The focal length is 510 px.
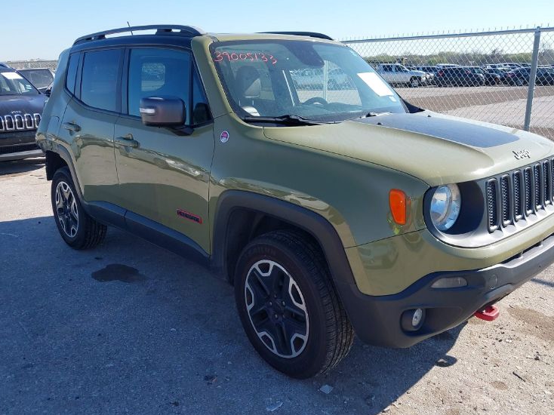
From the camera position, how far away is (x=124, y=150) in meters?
4.06

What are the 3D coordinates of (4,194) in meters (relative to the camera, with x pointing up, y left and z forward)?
(0.20, 4.05, 7.69)

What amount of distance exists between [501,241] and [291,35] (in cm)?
247

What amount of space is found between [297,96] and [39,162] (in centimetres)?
821

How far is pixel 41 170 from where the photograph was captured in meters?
9.47

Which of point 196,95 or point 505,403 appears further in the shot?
point 196,95

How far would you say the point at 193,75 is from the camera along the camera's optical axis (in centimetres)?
348

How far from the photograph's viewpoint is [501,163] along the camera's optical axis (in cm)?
269

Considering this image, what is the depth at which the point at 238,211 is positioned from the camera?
317 centimetres

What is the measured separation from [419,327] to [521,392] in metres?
0.91

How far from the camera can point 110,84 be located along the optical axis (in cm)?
434

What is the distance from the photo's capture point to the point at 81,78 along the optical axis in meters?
4.82

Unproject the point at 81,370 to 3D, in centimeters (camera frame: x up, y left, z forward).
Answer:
(-100, 120, 319)

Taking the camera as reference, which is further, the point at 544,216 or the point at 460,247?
the point at 544,216

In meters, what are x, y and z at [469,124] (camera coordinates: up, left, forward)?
(0.56, -1.29, 3.43)

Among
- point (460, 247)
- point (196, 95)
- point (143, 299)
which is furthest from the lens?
point (143, 299)

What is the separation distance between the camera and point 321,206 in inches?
103

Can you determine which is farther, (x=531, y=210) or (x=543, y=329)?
(x=543, y=329)

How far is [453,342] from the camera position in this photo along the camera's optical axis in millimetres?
3475

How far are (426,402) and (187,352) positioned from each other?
1.51m

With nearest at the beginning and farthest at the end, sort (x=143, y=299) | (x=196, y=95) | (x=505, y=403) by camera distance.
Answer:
(x=505, y=403)
(x=196, y=95)
(x=143, y=299)

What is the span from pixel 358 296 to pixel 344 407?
0.72m

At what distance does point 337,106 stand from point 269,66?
55cm
